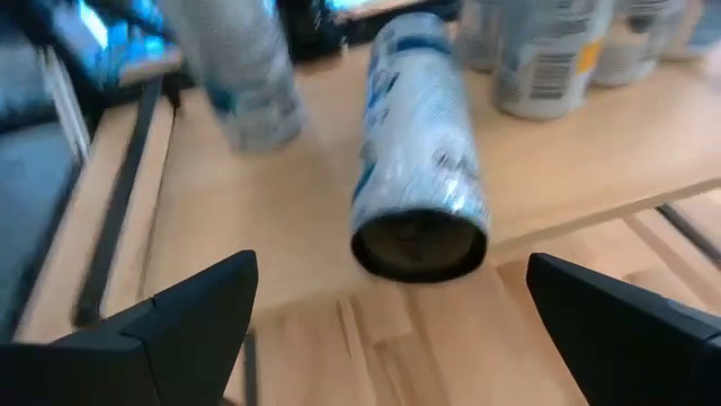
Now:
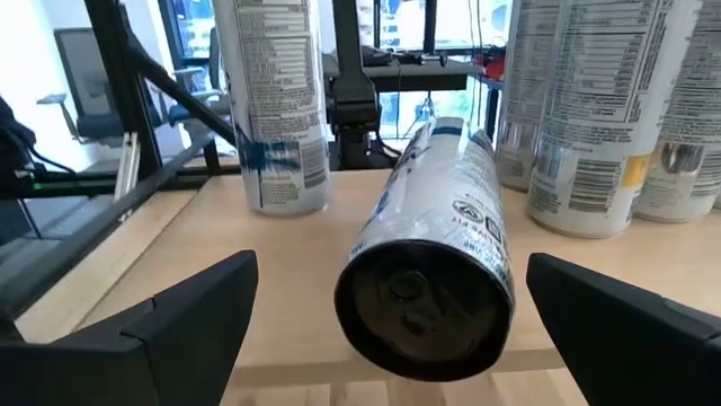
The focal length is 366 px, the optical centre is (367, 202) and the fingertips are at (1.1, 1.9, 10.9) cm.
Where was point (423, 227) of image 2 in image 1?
[412, 192]
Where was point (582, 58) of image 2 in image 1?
out of view
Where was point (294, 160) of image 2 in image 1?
[266, 96]
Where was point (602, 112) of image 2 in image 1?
[559, 5]
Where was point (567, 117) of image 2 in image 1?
[528, 10]
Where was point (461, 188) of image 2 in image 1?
[436, 131]
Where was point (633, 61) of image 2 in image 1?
out of view
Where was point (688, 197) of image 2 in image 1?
[635, 63]
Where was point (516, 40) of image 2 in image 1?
out of view
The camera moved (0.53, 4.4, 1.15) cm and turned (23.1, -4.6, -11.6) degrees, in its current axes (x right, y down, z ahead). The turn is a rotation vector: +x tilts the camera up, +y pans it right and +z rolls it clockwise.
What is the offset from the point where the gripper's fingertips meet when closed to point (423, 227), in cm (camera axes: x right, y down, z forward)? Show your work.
Match in image 1: (412, 192)
Lens distortion: small
Corrected for the turn = (412, 192) rotated by (-23.1, 4.6, 11.6) degrees = (432, 360)
Shift in y = 360 - 227 = 133 px
Pixels from centre = 360 - 202 = 158 px
Depth = (focal length × move down - pixels from centre × move ahead) / shift = (366 × 4.4 - 158 × 1.15) / 133 = (1610.4 - 181.7) / 133 = 1428.7 / 133 = 10.7 cm
Right of the camera = (x - centre x) × depth / focal length = (423 - 367) × 10.7 / 366 = 1.6 cm
Down from the camera = (y - centre y) × depth / focal length = (227 - 202) × 10.7 / 366 = 0.7 cm
From the fingertips = (right, down, depth) - fingertips = (1.6, 0.7, 10.7) - (1.1, 1.9, 10.9) = (0.5, -1.2, -0.2) cm
Between the fingers? maybe
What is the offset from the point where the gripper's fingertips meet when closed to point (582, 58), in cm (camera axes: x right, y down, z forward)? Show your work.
Match in image 1: out of view, so can't triangulate
Estimated depth ≈ 17.1 cm
Right of the camera ≈ 10.2 cm
Down from the camera ≈ -6.8 cm
From the fingertips = (right, down, depth) - fingertips = (10.2, -6.8, 17.1) - (1.1, 1.9, 10.9) = (9.1, -8.7, 6.2) cm
Between the fingers? no
